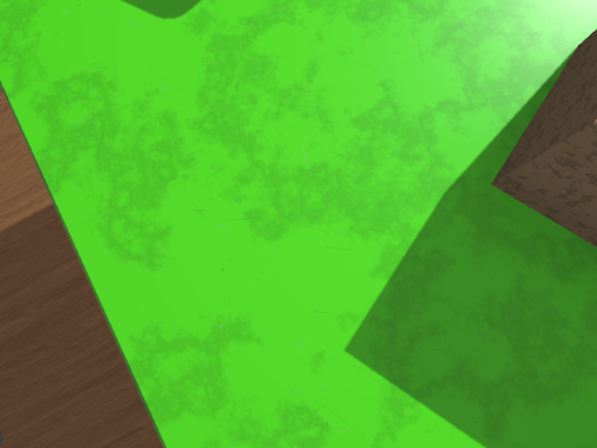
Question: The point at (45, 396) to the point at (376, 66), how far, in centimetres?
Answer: 87.5cm

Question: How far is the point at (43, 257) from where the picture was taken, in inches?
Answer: 36.8in

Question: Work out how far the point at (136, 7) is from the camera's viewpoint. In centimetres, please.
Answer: 27.4cm

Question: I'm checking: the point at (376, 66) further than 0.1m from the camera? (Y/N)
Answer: Y

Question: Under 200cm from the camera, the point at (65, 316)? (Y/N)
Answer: Y

